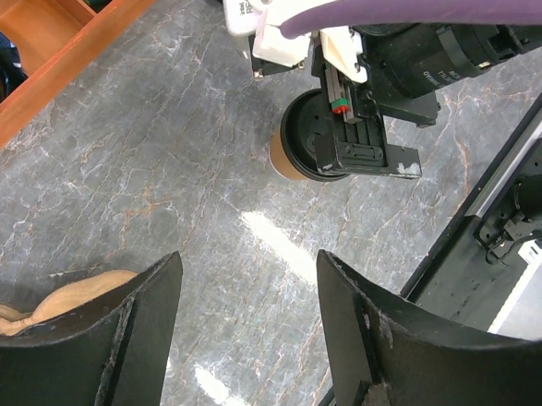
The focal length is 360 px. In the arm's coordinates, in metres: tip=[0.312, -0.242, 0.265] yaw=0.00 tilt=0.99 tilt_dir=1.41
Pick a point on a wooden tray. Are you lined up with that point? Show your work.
Wooden tray: pixel (58, 33)
Spot straight below the gripper: (196, 253)
Offset right in the picture ≈ -0.145 m
Offset up in the picture ≈ 0.226 m
Picture right, in the arm's axes = (cos(yaw), sin(yaw)) = (cos(0.00), sin(0.00)) = (1.000, 0.000)
Picture up, in the arm's axes = (-sin(yaw), cos(yaw)) = (0.000, 1.000)
Move = offset right × picture right + offset up × picture up = -0.145 × (1.000, 0.000) + 0.226 × (0.000, 1.000) = (-0.145, 0.226) m
Goal = tip + move = (0.312, -0.242) + (-0.145, 0.226) = (0.167, -0.016) m
Length of the move = √((-0.145)² + 0.226²) = 0.269 m
Lined up (within 0.02 m)? 0.269 ≥ 0.02, so no
